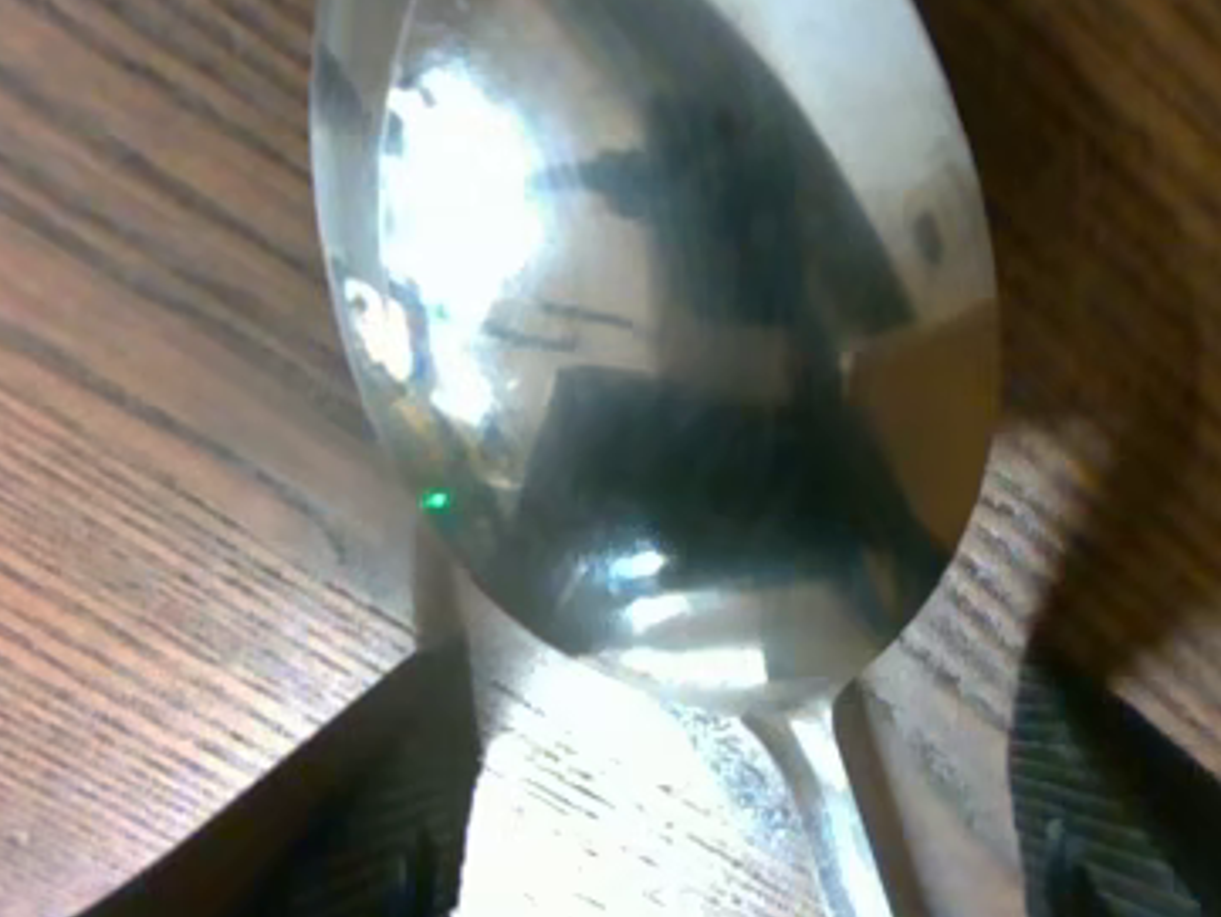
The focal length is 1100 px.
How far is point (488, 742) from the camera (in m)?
0.100
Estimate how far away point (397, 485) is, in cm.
8.9
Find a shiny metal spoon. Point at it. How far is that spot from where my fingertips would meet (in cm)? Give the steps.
Where the fingertips would meet: pixel (728, 710), depth: about 9.5 cm
Shiny metal spoon: pixel (661, 275), depth: about 7.2 cm
Ahead = object depth - fingertip depth = 7.2 - 9.5 = -2.3 cm
Right of the fingertips: about -0.4 cm
Down from the fingertips: about -3.7 cm
Distance = sqrt(ahead^2 + right^2 + down^2) = sqrt((-2.3)^2 + (-0.4)^2 + (-3.7)^2) = 4.4 cm
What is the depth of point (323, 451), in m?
0.088
